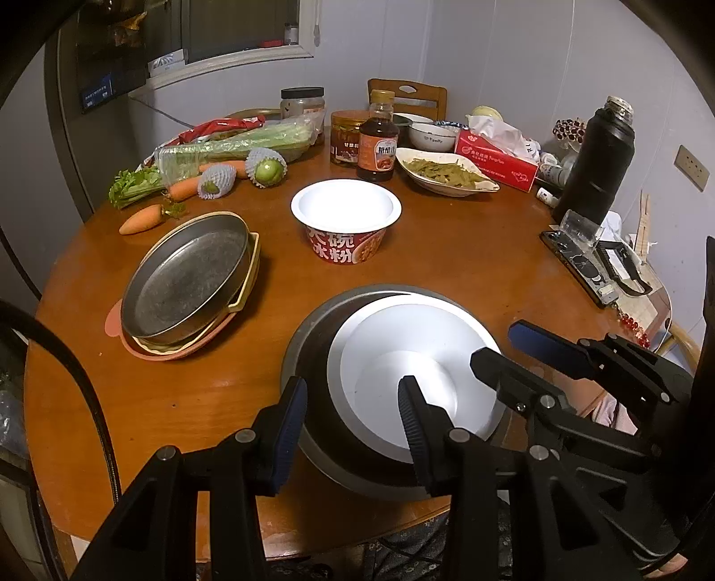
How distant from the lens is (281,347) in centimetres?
21.3

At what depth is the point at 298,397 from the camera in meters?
0.11

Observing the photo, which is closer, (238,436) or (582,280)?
(238,436)

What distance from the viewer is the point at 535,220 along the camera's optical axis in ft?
1.28

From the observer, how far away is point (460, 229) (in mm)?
338

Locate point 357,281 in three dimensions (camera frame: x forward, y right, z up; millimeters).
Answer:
(264, 3, 29)

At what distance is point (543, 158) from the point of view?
50.6cm

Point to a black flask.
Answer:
(594, 165)

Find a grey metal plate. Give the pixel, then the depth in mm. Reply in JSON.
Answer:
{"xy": [313, 352], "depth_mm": 164}

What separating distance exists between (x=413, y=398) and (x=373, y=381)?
0.09 metres

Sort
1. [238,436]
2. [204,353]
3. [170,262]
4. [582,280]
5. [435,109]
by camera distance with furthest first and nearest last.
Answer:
[435,109]
[582,280]
[170,262]
[204,353]
[238,436]

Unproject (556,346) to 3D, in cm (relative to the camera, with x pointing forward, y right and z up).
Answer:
(12.1, 11.1, -1.9)

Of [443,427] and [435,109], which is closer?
[443,427]

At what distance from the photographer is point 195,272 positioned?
218mm

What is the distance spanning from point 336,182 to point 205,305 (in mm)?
203

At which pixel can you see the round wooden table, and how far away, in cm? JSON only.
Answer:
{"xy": [469, 263], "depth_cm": 29.5}

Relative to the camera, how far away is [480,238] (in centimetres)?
33.0

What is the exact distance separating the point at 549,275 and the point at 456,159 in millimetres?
299

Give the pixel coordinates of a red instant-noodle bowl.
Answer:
(346, 223)

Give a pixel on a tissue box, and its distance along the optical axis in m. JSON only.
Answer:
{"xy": [495, 156], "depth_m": 0.428}

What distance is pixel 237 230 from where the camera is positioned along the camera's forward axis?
22.8 centimetres

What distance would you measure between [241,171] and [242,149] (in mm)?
39

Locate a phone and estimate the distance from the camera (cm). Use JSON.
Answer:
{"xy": [581, 268], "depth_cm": 30.1}
